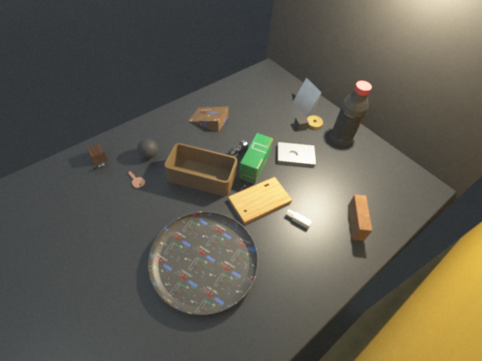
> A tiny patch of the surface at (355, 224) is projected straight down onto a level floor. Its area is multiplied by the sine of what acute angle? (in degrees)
0
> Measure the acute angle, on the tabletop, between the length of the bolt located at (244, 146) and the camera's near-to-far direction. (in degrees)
49
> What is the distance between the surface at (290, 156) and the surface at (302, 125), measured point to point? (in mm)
93
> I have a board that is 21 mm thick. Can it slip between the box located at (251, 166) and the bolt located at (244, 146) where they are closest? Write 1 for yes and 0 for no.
0
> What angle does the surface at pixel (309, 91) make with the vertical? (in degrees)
21
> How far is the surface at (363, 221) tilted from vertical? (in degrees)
90
